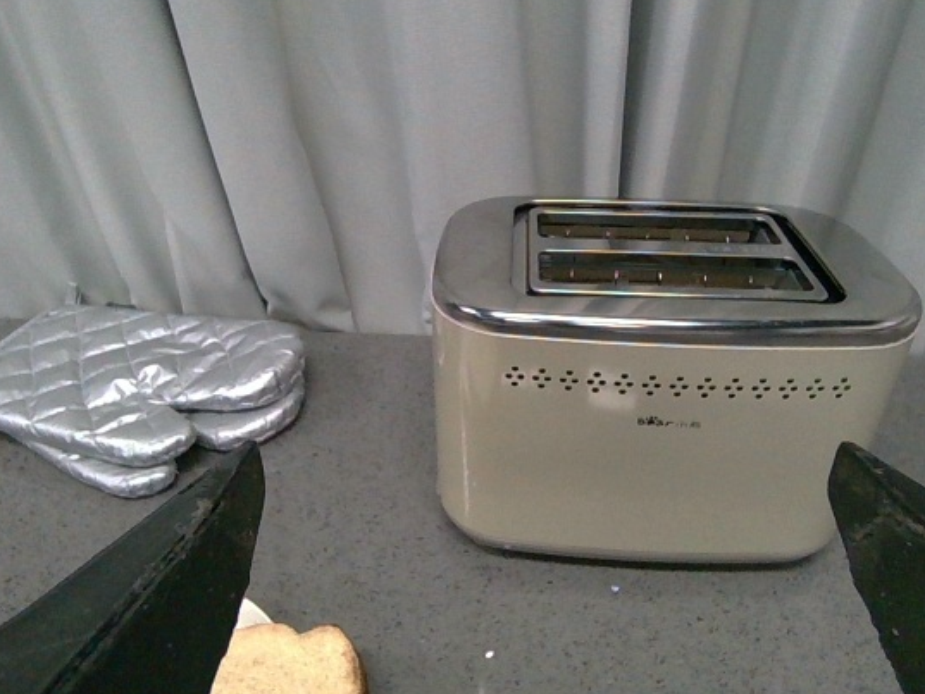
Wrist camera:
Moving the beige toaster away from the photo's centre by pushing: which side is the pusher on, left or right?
left
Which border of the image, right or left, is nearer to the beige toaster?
right
